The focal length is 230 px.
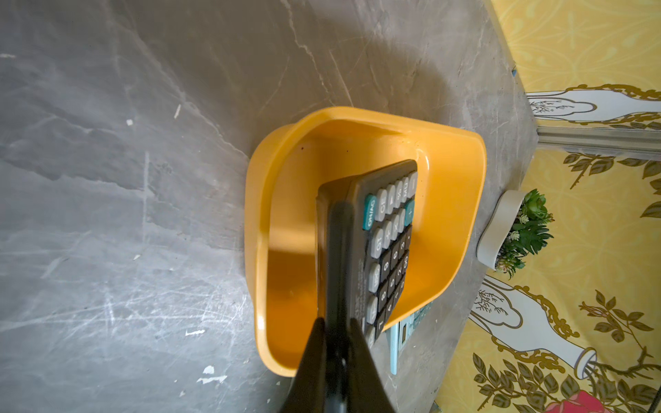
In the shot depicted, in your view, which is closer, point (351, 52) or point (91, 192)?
point (91, 192)

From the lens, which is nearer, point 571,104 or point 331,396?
point 331,396

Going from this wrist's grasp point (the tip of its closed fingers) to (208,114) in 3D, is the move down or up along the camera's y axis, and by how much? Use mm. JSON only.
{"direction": "up", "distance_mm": 100}

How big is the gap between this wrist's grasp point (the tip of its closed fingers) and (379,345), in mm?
297

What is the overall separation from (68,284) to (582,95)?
0.716 meters

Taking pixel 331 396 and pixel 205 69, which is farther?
pixel 205 69

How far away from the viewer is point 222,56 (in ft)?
0.450

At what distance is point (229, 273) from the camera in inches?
6.90

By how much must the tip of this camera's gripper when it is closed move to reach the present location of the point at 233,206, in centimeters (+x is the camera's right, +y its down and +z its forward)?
(-7.0, -4.7, 6.8)

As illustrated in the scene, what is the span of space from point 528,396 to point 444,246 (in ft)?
1.794

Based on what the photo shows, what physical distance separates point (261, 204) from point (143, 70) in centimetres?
9.3

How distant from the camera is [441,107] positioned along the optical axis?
0.281 meters

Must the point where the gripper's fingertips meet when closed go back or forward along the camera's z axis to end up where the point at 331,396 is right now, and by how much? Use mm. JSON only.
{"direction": "back", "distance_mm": 20}

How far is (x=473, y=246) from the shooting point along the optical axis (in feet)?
1.539

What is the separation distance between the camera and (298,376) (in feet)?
0.214

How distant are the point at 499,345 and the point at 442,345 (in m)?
0.197

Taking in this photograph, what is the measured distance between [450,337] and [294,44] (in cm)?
62.4

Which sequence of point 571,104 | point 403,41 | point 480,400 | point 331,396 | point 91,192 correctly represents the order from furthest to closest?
1. point 480,400
2. point 571,104
3. point 403,41
4. point 91,192
5. point 331,396

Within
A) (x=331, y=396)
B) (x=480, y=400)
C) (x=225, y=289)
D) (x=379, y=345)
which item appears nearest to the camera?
(x=331, y=396)

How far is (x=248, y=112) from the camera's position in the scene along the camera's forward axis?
0.153 meters

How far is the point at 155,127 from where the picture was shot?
12.7 cm

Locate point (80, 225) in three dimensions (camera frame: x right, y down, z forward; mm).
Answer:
(-131, 12, 120)

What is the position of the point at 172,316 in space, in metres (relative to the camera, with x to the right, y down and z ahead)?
(-0.110, 0.075, 0.159)

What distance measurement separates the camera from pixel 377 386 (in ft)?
0.203

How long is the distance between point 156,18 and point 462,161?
262 mm

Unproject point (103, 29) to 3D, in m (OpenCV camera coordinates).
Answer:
(-0.107, -0.075, 0.107)

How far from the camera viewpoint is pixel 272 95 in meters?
0.159
